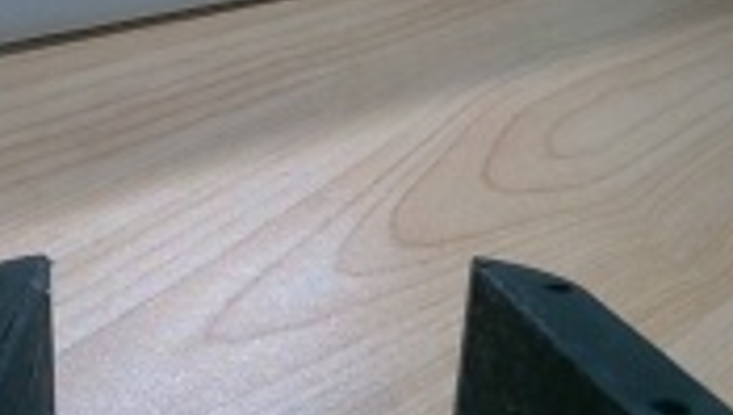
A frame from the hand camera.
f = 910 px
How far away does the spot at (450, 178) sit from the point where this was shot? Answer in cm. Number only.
19.9

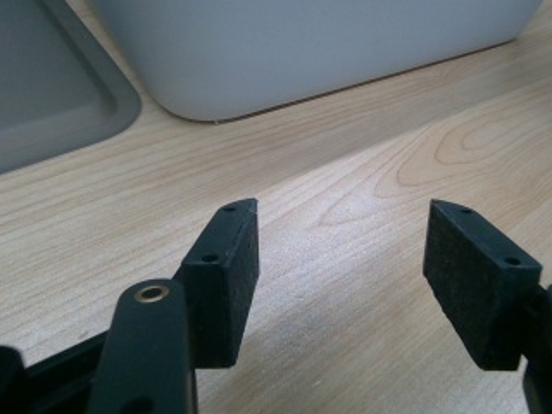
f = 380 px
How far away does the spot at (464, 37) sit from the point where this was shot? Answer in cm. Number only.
23.0

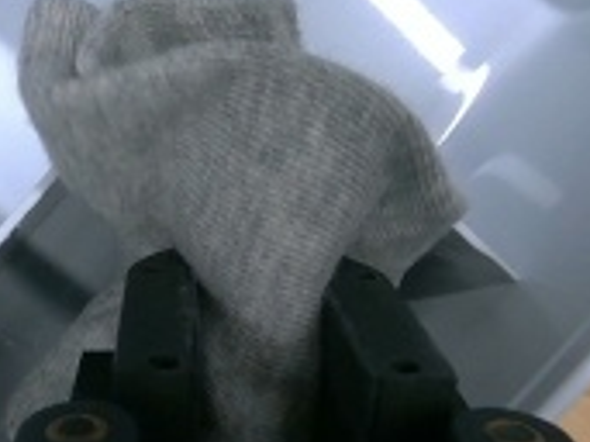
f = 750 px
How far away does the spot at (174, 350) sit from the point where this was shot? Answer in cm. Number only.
7.5

